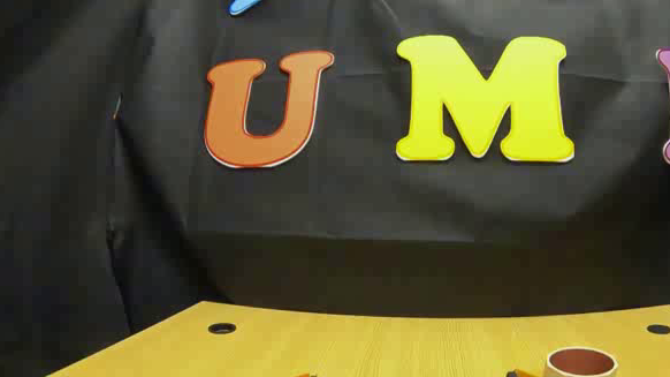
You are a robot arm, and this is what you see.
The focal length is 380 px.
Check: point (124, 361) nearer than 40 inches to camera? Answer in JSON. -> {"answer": true}
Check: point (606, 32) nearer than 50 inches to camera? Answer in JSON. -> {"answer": true}
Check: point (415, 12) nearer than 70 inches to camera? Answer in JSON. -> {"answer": true}
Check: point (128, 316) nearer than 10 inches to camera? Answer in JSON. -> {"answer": false}
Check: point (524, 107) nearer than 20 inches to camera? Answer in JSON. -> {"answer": false}
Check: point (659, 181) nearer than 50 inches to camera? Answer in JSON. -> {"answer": true}
